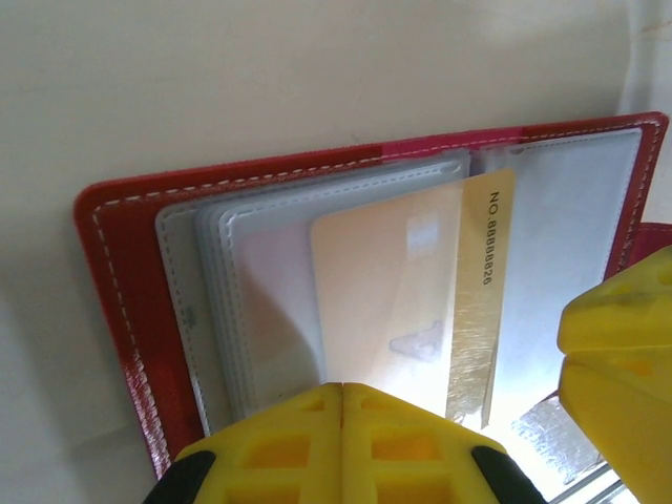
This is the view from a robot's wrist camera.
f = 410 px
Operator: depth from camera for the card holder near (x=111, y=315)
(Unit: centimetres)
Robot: Around 7.4 centimetres.
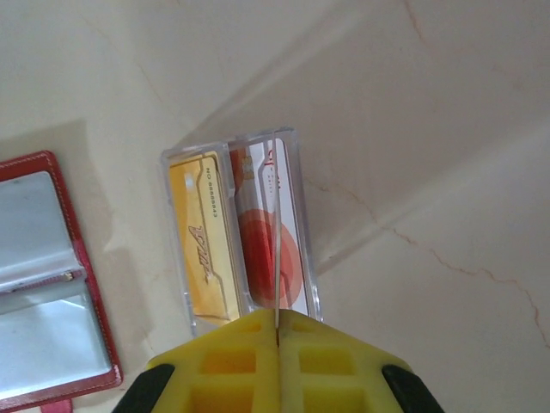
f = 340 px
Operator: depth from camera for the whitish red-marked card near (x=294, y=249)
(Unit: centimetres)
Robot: Around 15.7 centimetres.
